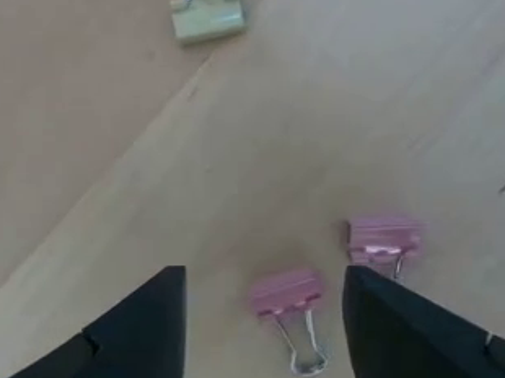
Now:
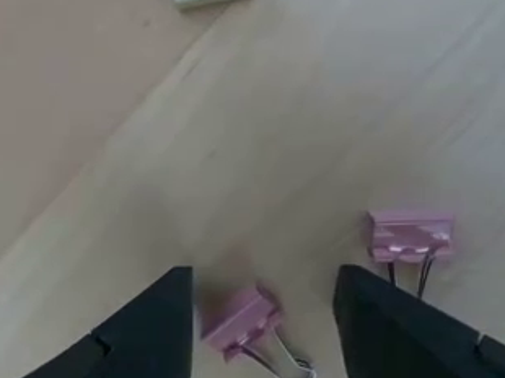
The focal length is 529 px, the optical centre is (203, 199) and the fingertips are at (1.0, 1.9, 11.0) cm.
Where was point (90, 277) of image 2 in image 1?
[103, 277]
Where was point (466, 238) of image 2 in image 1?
[432, 240]
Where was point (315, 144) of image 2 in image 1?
[298, 161]
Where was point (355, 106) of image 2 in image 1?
[331, 130]
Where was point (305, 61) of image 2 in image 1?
[291, 87]
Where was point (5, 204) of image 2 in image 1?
[27, 216]
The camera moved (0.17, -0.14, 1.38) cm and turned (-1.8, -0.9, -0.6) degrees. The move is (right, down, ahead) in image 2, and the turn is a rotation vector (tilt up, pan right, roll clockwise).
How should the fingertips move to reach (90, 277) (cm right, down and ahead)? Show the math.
Match in image 1: (103, 277)
Lens distortion: small
Corrected for the turn = (103, 277) rotated by (1.8, 0.9, 0.6) degrees = (111, 259)
Parallax in x = 111 - 90 = 21 px
Pixels from centre = 111 - 203 = -92 px
Depth = (focal length * move right - pixels from centre * move ahead) / parallax = (529 * 0.17 - (-92) * 1.38) / 21 = (89.93 - (-126.96)) / 21 = 216.89 / 21 = 10.3 cm
Right of the camera = (x - centre x) * depth / focal length = (90 - 203) * 10.3 / 529 = -2.2 cm
Down from the camera = (y - centre y) * depth / focal length = (277 - 199) * 10.3 / 529 = 1.5 cm
Offset = (right, down, depth) - fingertips = (-2.2, 1.5, 10.3) - (1.0, 1.9, 11.0) = (-3.2, -0.4, -0.7) cm
Between the fingers? maybe
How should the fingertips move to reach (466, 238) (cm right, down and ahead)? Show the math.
Match in image 1: (432, 240)
Lens distortion: small
Corrected for the turn = (432, 240) rotated by (1.8, 0.9, 0.6) degrees = (441, 226)
Parallax in x = 441 - 466 = -25 px
Pixels from centre = 441 - 203 = 238 px
Depth = (focal length * move right - pixels from centre * move ahead) / parallax = (529 * 0.17 - 238 * 1.38) / (-25) = (89.93 - 328.44) / (-25) = -238.51 / (-25) = 9.5 cm
Right of the camera = (x - centre x) * depth / focal length = (466 - 203) * 9.5 / 529 = 4.7 cm
Down from the camera = (y - centre y) * depth / focal length = (238 - 199) * 9.5 / 529 = 0.7 cm
Offset = (right, down, depth) - fingertips = (4.7, 0.7, 9.5) - (1.0, 1.9, 11.0) = (3.7, -1.2, -1.5) cm
Between the fingers? maybe
